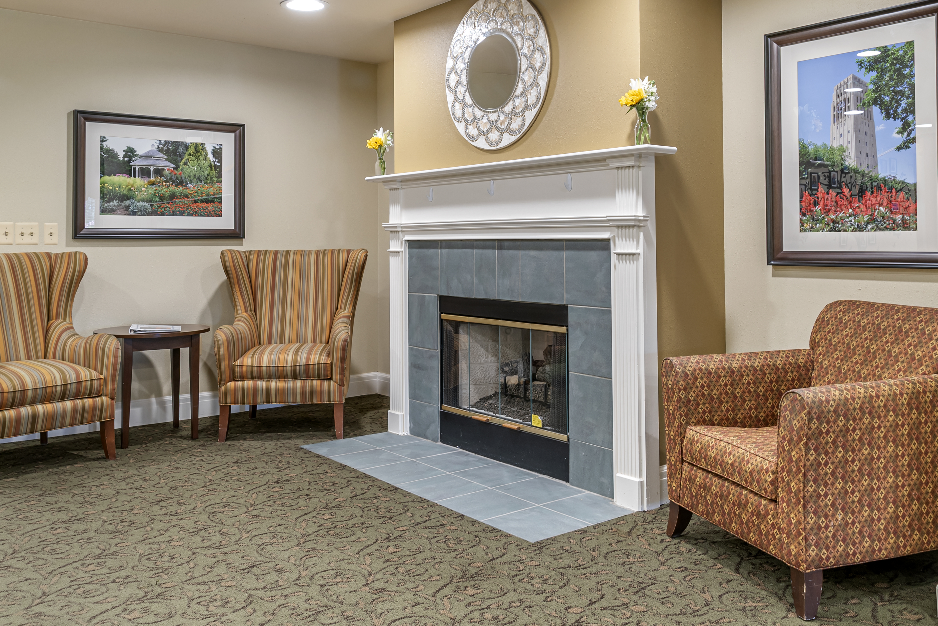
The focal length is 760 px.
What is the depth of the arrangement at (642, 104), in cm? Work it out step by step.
Edges: (647, 76), (635, 144)
Real span ≈ 28.7 cm
Apparent span = √((647 − 635)² + (144 − 76)²) = 69 px
Depth = focal length × real span ÷ apparent span = 760 × 28.7 ÷ 69 = 316.1 cm
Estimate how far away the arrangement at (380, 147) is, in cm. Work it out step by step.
Edges: (391, 130), (378, 174)
Real span ≈ 27.5 cm
Apparent span = √((391 − 378)² + (174 − 130)²) = 46 px
Depth = focal length × real span ÷ apparent span = 760 × 27.5 ÷ 46 = 454.3 cm
